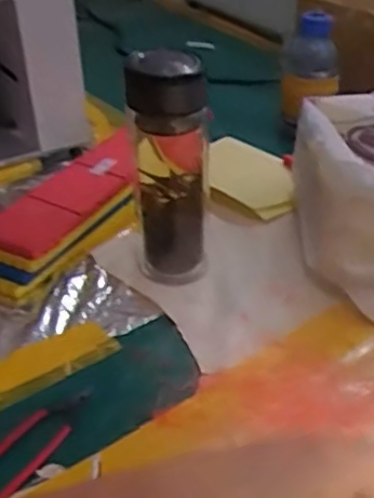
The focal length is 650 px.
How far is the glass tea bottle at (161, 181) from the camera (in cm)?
58.6
